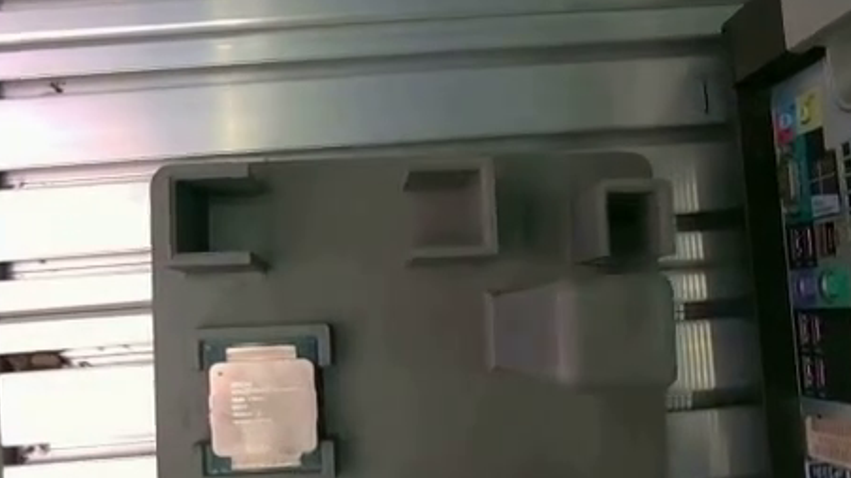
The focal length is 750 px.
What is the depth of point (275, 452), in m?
0.301
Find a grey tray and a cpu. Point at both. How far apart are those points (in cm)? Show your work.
Grey tray: at (401, 296), depth ≈ 32.0 cm
Cpu: at (264, 405), depth ≈ 30.1 cm
Gap in the image plane ≈ 7.1 cm
Depth gap = 32.0 - 30.1 = 1.9 cm
Distance = √(gap in the image plane² + depth gap²) = √(7.1² + 1.9²) = 7.3 cm
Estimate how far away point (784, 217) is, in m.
0.313
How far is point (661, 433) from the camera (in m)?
0.323
